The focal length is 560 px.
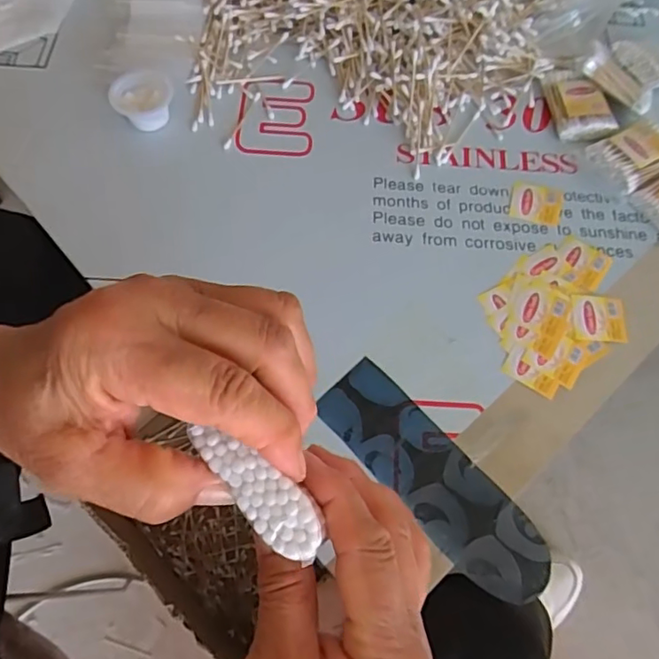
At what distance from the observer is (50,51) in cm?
54.6

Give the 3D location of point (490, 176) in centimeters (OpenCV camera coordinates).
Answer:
(14.6, -13.9, 50.5)

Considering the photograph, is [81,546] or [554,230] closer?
[554,230]

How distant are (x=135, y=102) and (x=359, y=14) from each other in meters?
0.225

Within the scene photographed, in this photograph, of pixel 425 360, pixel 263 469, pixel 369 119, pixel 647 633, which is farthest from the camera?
pixel 647 633

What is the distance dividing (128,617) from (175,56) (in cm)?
69.1

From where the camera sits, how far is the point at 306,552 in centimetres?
18.0

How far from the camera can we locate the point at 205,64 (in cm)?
53.3

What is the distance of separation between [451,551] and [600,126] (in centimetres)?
39.8

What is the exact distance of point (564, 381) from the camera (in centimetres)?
42.7

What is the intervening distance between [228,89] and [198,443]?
1.425 feet

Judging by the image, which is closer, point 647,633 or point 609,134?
point 609,134

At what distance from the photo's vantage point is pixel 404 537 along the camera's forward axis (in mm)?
220

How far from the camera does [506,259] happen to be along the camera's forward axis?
470mm

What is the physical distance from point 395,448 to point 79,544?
0.595m

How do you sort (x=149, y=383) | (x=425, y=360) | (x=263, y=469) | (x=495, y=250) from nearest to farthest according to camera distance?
(x=149, y=383), (x=263, y=469), (x=425, y=360), (x=495, y=250)

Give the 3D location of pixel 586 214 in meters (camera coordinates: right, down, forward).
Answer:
(0.227, -0.101, 0.491)

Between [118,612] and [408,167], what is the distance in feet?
2.223

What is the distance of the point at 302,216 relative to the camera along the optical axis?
0.484 m

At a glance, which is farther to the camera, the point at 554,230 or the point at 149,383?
the point at 554,230

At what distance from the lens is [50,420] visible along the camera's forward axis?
174mm

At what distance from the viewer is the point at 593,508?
0.840 m

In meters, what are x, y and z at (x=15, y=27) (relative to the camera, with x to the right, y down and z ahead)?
(-0.307, -0.295, 0.544)
